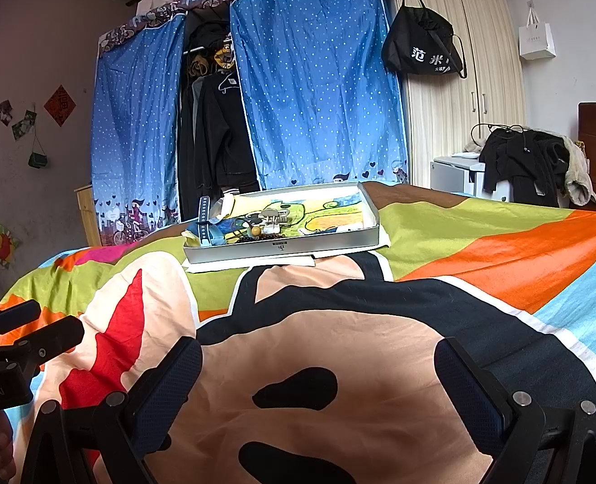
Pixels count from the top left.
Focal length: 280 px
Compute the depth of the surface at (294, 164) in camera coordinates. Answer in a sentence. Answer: Looking through the camera, the surface at (294, 164) is about 45.9 inches away.
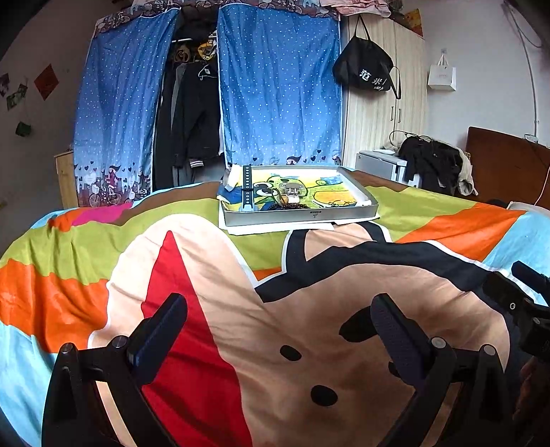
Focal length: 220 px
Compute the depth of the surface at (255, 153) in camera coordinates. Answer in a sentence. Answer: Looking through the camera, the surface at (255, 153) is about 43.9 inches away.
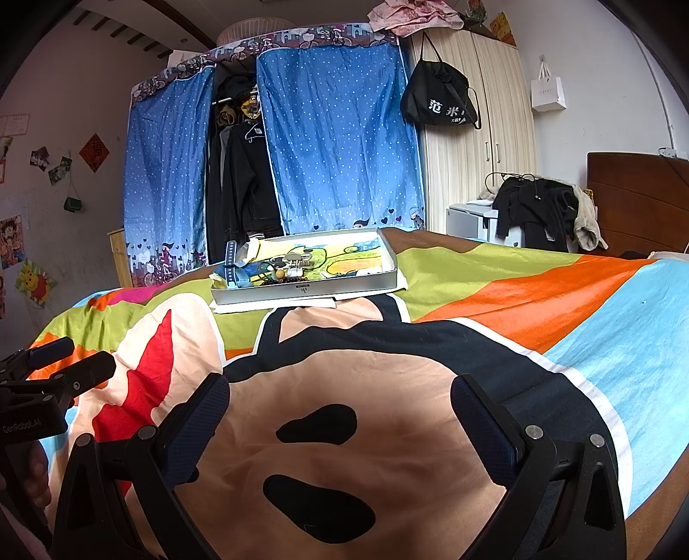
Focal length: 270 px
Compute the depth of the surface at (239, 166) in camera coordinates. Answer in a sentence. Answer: Looking through the camera, the surface at (239, 166) is about 42.1 inches away.
